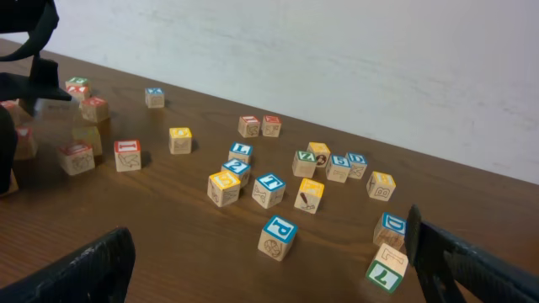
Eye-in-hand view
sensor-to-green-edged block seen at 382,276 distance:
28 centimeters
the yellow block seen at 312,188 fingertip range:
27 centimeters
Tool tip up/down in camera frame to the green-edged block seen at 382,276:
down
the green-edged block seen at 382,276 offset from gripper (L/R):
12 centimeters right
